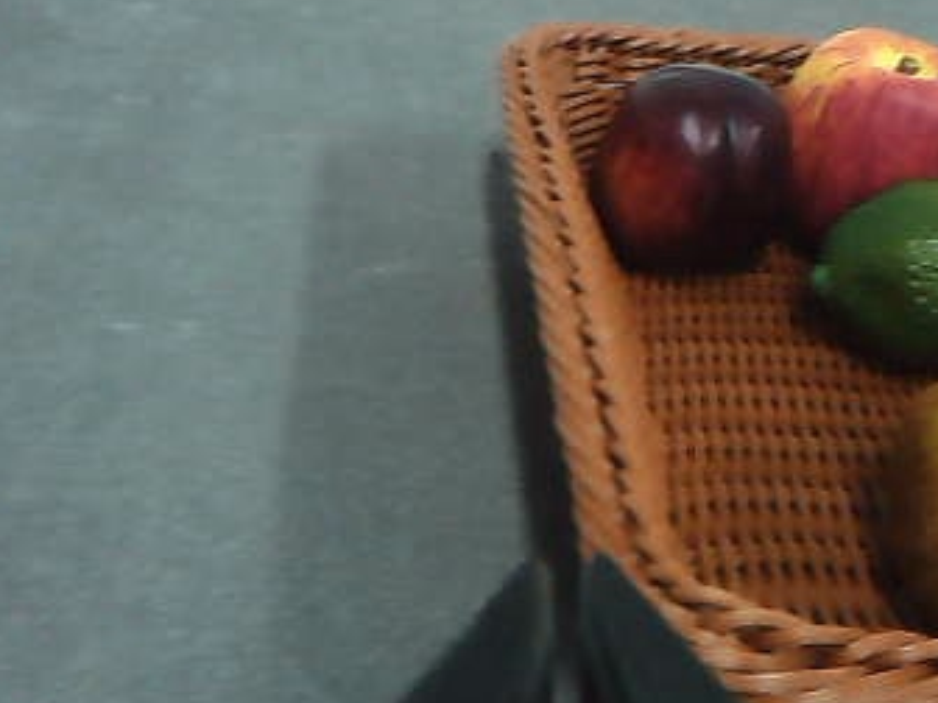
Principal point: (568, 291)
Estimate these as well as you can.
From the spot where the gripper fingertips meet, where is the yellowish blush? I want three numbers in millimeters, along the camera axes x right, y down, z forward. [87, -103, 276]
